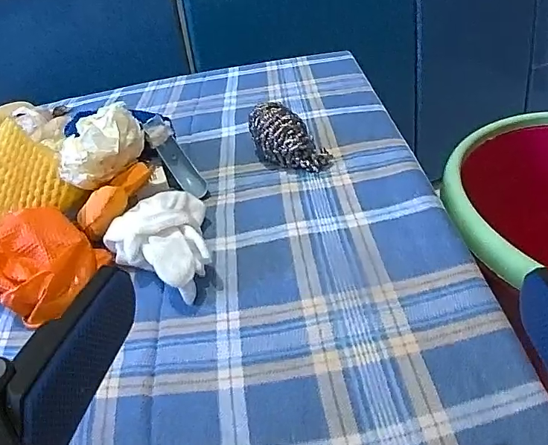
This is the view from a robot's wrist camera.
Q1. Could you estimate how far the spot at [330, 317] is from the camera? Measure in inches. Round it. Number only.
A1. 9

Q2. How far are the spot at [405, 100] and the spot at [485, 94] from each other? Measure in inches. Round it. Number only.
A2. 10

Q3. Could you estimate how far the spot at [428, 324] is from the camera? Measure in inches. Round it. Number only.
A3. 9

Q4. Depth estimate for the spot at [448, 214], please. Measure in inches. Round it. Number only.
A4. 11

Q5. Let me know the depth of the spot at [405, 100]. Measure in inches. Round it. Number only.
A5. 37

